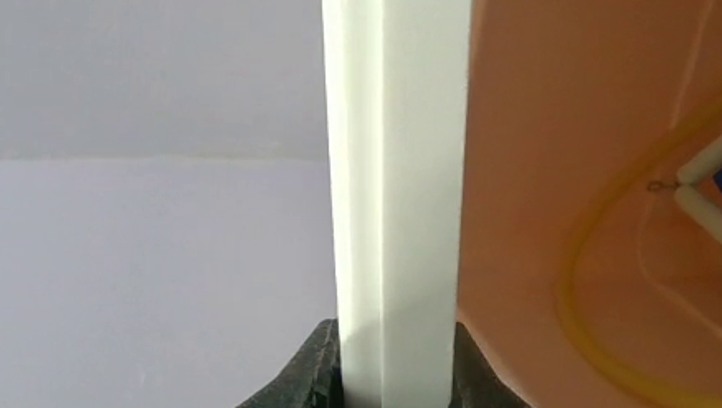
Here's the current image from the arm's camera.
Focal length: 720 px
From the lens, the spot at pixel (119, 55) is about 61.8 cm away.
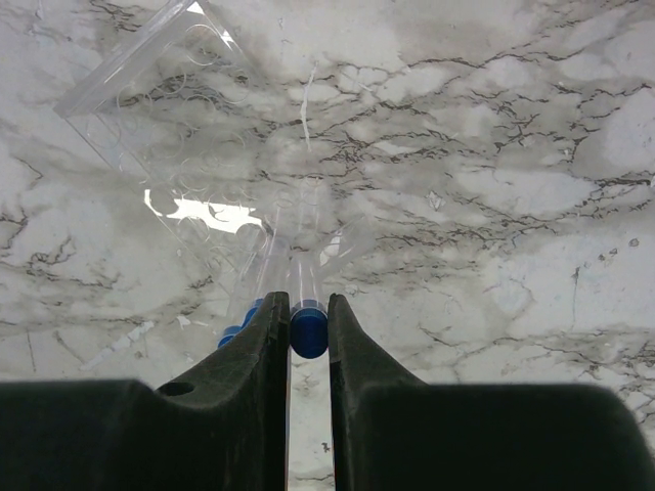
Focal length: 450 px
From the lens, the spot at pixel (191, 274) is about 25.1 cm away.
